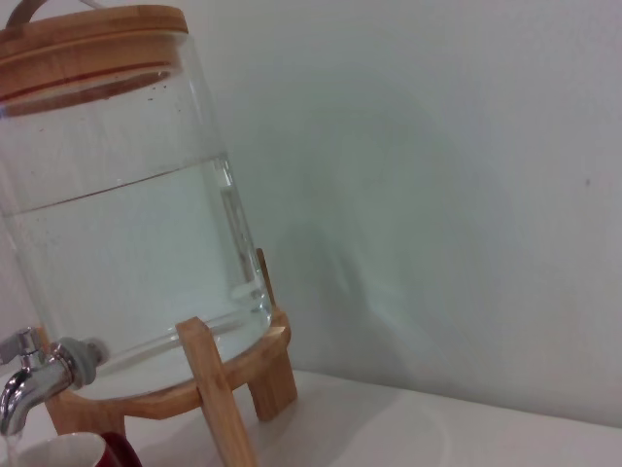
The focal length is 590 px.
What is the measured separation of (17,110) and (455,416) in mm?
360

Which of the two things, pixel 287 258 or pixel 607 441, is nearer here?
pixel 607 441

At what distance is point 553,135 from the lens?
356 mm

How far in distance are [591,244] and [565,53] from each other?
0.379ft

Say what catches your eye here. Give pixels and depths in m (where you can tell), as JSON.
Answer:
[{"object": "chrome faucet", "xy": [28, 377], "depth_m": 0.348}, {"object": "jar", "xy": [126, 224], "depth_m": 0.348}, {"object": "cup", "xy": [115, 450]}]

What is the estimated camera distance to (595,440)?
15.16 inches

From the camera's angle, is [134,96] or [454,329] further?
[454,329]

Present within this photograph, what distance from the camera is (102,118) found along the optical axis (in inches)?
13.26

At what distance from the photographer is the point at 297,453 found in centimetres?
45.3

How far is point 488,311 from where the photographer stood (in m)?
0.427

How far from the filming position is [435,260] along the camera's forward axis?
1.449 ft

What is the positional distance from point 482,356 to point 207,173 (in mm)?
244

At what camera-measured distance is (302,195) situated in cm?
50.8

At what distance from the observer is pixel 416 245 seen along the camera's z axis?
17.66 inches

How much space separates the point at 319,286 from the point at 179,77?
0.237 m

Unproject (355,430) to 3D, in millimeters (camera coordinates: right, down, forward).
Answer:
(29, 152, 463)

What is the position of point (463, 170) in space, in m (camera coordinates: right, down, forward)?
(0.099, -0.045, 0.402)

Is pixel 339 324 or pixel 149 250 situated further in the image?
pixel 339 324
